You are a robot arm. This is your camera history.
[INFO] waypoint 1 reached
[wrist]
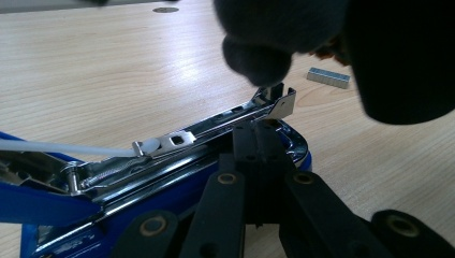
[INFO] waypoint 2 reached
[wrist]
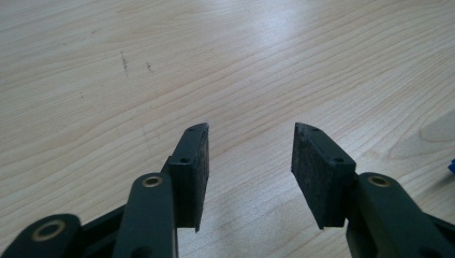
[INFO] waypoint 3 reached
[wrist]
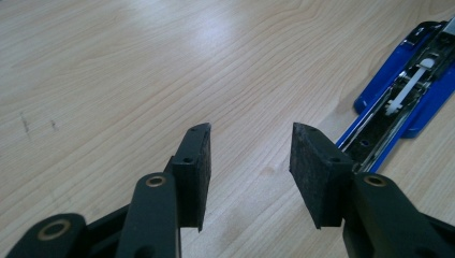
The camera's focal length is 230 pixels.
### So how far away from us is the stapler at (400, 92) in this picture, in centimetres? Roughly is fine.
About 17 cm.

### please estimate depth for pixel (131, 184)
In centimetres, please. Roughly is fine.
Close to 17 cm.

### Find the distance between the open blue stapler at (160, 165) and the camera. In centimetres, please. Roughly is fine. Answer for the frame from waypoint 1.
The open blue stapler at (160, 165) sits about 8 cm away.

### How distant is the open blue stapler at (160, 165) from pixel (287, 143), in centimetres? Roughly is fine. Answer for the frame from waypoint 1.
About 6 cm, straight-line.

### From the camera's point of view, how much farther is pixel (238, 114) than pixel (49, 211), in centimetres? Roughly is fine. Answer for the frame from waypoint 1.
It's 3 cm farther away.

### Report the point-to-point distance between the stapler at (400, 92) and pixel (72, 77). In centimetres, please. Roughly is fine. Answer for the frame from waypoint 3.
Around 30 cm.

